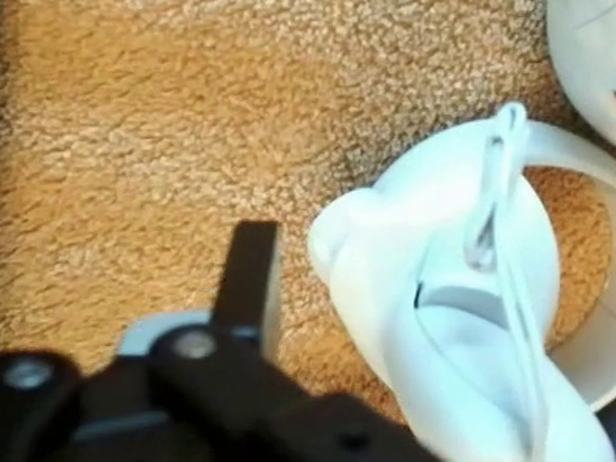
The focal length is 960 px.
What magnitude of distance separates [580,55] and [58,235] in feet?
0.50

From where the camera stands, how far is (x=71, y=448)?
0.357ft

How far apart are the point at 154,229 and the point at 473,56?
0.10m

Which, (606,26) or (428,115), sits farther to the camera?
(428,115)

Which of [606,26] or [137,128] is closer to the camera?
[606,26]

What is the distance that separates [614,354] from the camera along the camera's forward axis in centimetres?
28.8

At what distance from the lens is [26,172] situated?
26.9cm

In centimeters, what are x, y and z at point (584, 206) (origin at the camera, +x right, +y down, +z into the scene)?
(8.4, -0.7, 28.8)

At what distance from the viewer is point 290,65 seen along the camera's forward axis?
0.26 meters

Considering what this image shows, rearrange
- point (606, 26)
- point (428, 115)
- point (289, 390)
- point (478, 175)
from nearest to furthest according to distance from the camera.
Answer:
1. point (289, 390)
2. point (606, 26)
3. point (478, 175)
4. point (428, 115)

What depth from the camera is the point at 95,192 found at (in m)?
0.27

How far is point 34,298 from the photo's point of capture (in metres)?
0.28

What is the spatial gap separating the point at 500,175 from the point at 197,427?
0.10m

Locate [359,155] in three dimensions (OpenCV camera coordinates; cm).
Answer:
(1.5, -2.2, 27.5)

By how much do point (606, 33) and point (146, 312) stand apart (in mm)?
154

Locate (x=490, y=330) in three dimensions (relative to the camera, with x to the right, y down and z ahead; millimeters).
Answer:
(39, 21, 208)

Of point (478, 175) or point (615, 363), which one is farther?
point (615, 363)

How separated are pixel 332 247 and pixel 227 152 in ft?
0.15

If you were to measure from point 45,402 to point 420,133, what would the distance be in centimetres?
18.5

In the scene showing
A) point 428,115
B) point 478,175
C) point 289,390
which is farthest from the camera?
point 428,115

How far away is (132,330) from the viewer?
0.28 meters

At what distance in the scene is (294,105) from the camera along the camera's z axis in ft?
0.88

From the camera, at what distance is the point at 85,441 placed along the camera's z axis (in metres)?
0.11
